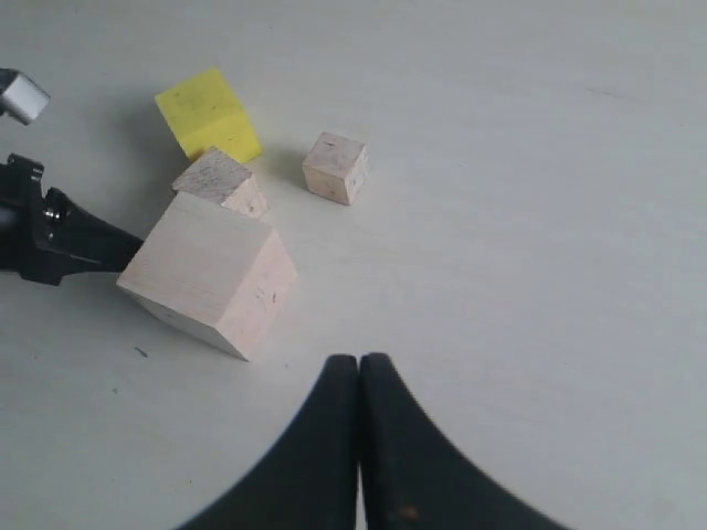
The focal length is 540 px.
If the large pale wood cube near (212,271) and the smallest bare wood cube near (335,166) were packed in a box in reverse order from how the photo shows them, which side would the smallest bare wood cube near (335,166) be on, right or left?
Left.

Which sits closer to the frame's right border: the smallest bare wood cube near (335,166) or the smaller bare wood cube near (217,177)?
The smallest bare wood cube.

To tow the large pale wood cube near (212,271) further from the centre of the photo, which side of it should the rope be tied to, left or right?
Left.

